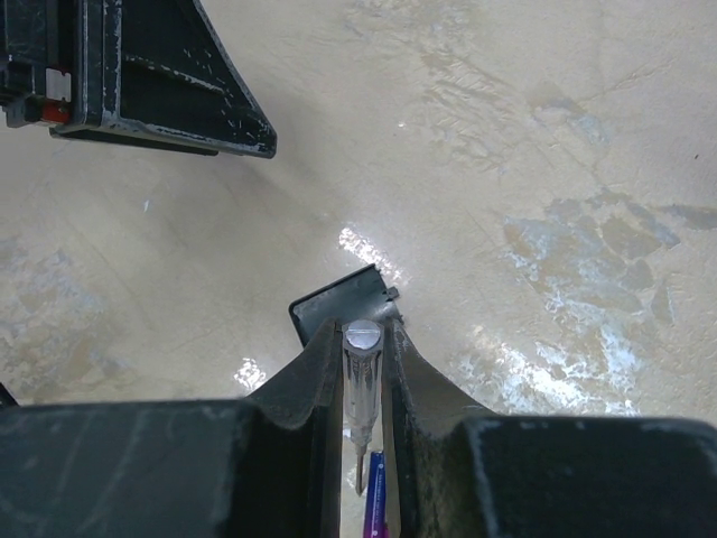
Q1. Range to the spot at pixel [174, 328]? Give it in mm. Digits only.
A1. 266

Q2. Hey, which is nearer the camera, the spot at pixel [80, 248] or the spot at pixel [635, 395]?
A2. spot at pixel [635, 395]

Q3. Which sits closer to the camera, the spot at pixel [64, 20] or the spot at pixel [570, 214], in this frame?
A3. spot at pixel [64, 20]

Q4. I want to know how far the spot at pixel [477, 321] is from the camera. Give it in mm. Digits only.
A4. 239

